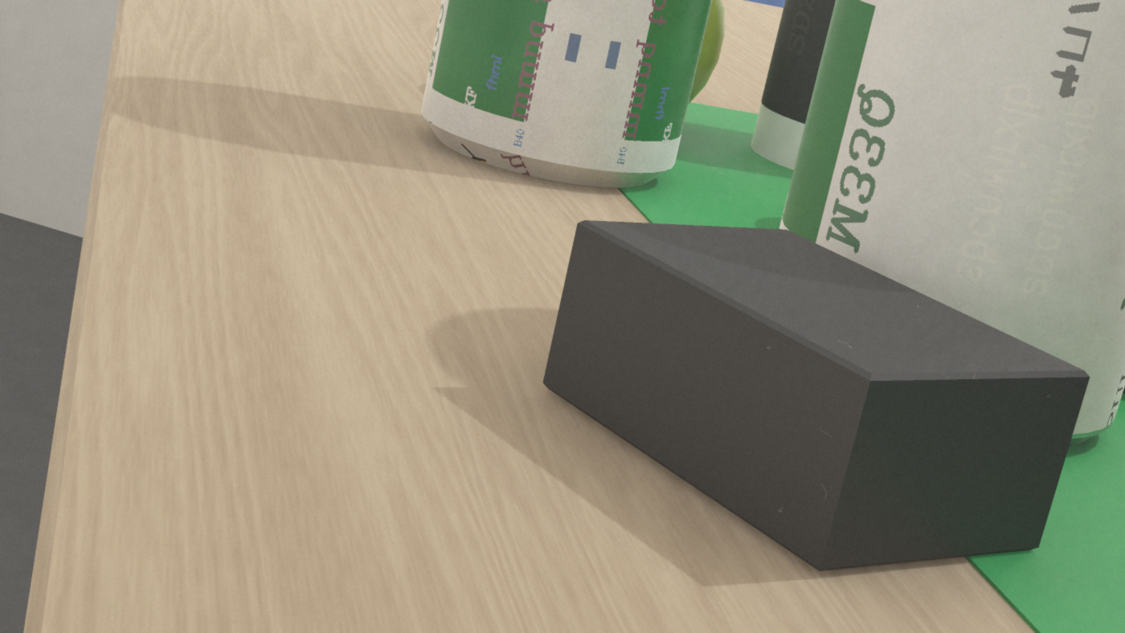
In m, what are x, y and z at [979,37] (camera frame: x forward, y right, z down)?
(0.336, 0.074, -0.049)

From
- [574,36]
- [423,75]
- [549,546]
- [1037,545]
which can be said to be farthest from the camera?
[423,75]

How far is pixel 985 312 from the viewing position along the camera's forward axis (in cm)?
34.6

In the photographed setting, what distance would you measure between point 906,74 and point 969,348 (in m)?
0.068

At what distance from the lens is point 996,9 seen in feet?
1.097

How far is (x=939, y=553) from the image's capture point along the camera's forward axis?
0.964ft

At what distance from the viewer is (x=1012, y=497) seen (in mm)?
299

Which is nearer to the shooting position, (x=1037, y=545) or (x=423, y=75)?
(x=1037, y=545)

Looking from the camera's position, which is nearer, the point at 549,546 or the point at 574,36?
the point at 549,546

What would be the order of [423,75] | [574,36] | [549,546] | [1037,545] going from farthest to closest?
[423,75], [574,36], [1037,545], [549,546]

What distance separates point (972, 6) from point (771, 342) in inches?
3.40

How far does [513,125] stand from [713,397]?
8.38 inches

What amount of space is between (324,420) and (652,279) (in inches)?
2.29

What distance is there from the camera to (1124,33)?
0.333m

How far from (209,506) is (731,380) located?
0.084 meters

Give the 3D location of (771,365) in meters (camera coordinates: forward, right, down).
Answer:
(0.288, 0.032, 0.007)

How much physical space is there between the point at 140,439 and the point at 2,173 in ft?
11.189

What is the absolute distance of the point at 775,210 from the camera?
53.1 cm

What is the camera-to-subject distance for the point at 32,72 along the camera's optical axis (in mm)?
3469

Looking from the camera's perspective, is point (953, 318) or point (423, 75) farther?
point (423, 75)

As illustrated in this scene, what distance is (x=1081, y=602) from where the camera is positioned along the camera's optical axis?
0.291 m

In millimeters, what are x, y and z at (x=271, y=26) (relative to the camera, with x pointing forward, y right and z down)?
(660, -101, -101)

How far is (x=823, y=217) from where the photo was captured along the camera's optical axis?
0.362 meters
